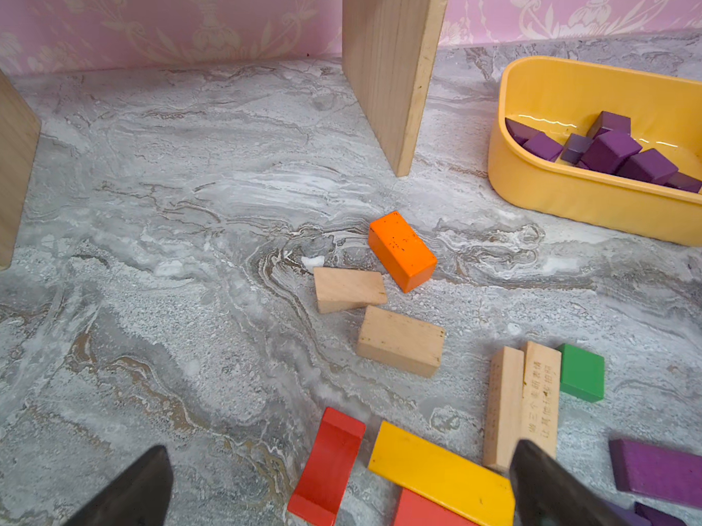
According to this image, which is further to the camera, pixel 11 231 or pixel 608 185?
pixel 11 231

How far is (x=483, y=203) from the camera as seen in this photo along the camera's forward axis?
13.99 inches

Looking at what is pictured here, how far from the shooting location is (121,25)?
1.464 ft

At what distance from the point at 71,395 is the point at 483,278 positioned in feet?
1.11

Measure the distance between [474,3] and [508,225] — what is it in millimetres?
346

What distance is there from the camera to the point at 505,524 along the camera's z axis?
0.21m

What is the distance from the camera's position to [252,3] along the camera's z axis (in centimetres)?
45.0

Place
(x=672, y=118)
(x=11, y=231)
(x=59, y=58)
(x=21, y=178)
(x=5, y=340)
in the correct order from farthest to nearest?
(x=59, y=58) > (x=672, y=118) > (x=21, y=178) > (x=11, y=231) > (x=5, y=340)

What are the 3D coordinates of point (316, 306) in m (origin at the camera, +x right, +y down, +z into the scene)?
(-0.029, 0.035, 0.292)

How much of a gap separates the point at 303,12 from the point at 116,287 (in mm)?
406

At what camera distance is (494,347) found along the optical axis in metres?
0.28

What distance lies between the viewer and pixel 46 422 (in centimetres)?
24.1

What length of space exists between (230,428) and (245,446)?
16 millimetres

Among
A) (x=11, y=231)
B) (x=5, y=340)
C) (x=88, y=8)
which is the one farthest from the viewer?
(x=88, y=8)

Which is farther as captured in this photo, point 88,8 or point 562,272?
point 88,8

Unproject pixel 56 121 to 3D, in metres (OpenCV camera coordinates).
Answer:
(-0.350, -0.157, 0.401)

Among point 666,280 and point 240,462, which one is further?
point 666,280

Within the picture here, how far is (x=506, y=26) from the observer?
0.53m

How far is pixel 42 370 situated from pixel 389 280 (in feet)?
0.92

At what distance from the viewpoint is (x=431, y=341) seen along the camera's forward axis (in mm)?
249

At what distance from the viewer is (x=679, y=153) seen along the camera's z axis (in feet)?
1.28

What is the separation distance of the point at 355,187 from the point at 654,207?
261 mm

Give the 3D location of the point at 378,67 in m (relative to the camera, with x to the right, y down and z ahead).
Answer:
(0.028, -0.185, 0.349)
